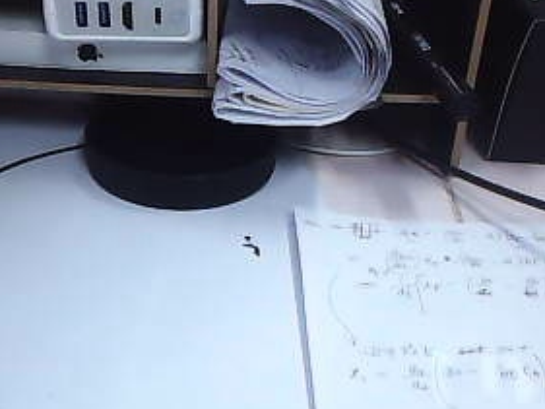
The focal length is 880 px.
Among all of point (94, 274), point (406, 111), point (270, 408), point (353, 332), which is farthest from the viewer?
point (406, 111)

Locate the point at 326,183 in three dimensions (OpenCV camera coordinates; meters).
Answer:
(0.028, -0.011, 0.450)

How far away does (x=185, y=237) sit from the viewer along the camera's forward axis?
40.2cm

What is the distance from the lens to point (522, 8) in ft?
1.481

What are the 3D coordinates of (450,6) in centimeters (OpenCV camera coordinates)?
(9.0, -10.0, 45.2)

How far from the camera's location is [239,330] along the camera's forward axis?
349 millimetres

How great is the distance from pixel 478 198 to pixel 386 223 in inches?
2.23

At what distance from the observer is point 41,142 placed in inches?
18.57

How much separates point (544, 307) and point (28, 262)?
21.9 centimetres

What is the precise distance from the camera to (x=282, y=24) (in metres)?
0.447

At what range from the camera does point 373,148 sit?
48.3 centimetres

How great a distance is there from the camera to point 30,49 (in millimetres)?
446

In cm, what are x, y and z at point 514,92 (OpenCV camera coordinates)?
(12.3, -5.7, 45.6)

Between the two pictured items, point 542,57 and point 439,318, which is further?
point 542,57

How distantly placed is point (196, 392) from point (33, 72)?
21.2cm

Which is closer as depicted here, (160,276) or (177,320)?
(177,320)

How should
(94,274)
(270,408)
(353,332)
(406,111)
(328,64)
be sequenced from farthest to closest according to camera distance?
1. (406,111)
2. (328,64)
3. (94,274)
4. (353,332)
5. (270,408)

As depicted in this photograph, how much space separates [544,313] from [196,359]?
0.146 m

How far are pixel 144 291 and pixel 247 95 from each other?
0.107 m

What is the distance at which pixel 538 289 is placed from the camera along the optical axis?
384 millimetres

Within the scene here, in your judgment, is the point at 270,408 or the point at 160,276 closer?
the point at 270,408

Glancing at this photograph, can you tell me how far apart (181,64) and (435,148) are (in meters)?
0.140

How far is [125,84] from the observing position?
442 millimetres
